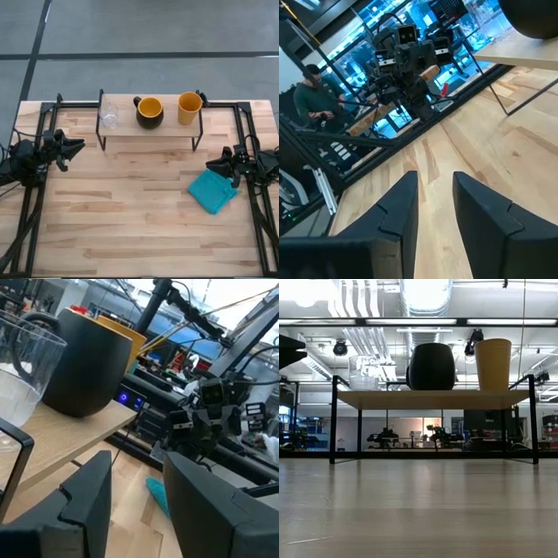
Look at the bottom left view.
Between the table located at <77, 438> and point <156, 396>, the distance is 850 millimetres.
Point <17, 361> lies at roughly 193 millimetres from the camera.
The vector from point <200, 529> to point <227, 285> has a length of 4748 millimetres.
